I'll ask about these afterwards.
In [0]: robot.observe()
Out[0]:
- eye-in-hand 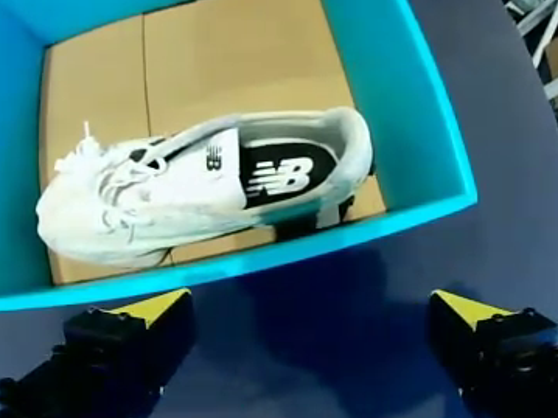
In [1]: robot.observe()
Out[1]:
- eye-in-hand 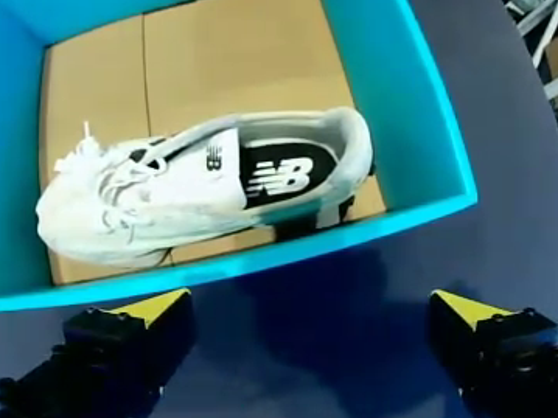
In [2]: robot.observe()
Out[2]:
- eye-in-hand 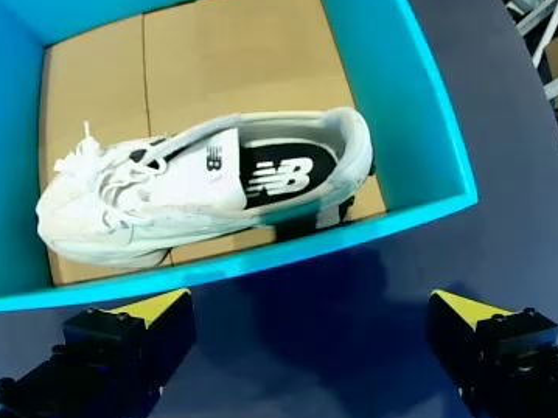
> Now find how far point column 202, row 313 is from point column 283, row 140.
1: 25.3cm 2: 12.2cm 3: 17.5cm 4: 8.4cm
3
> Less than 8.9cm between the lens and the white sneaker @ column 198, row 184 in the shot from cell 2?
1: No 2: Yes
1
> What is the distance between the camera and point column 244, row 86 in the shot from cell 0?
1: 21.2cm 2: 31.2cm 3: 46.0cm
2
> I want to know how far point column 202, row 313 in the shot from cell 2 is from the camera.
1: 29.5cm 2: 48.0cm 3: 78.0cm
1
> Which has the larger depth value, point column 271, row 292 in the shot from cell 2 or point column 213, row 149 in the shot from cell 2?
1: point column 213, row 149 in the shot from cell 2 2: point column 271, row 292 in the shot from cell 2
2
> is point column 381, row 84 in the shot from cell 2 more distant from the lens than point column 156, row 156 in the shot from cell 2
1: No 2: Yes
2
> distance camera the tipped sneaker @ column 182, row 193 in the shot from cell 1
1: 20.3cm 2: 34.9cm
1
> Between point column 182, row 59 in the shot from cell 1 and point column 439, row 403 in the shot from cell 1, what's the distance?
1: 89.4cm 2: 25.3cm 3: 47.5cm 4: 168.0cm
3
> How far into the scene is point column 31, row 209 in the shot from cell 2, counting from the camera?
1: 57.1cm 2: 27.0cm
2
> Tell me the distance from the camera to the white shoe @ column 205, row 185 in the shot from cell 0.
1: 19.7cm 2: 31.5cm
1
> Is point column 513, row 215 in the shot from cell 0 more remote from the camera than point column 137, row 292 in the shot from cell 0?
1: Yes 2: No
1
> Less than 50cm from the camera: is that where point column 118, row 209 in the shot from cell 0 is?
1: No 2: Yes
2
